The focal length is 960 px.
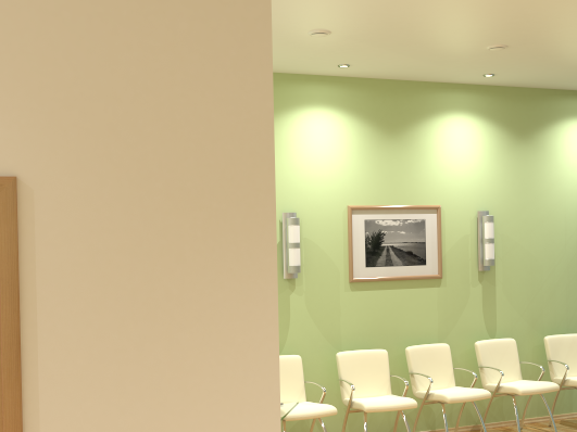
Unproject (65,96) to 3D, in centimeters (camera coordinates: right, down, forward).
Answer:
(-83, -45, 363)

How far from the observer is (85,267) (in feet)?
11.9

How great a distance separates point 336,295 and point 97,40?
5.30 m

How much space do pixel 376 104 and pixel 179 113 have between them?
5.28 meters

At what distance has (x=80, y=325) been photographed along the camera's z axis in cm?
362

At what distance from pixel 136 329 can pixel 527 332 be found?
259 inches

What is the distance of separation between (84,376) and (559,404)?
23.4 feet

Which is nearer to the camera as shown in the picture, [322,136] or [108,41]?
[108,41]

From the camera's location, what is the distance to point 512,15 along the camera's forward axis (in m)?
6.52

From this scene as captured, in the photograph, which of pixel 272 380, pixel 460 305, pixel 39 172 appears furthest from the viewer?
pixel 460 305

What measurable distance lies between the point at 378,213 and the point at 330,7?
3.05 metres

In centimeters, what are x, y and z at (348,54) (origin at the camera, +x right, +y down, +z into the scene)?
(48, -129, 776)

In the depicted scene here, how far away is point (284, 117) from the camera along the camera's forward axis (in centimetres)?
851

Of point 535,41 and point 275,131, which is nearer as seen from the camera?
point 535,41

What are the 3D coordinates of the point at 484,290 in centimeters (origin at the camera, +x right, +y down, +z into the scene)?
(190, 72, 934)

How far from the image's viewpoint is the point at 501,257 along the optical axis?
943 cm

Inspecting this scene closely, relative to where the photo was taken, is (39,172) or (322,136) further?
(322,136)

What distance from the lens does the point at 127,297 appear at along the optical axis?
3.69m

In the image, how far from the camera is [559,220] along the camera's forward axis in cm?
975

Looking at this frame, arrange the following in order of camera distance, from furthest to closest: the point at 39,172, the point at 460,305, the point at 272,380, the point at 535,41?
the point at 460,305
the point at 535,41
the point at 272,380
the point at 39,172

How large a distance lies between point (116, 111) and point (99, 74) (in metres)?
0.15

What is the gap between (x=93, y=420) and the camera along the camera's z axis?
3.62m

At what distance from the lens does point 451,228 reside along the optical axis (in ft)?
30.2
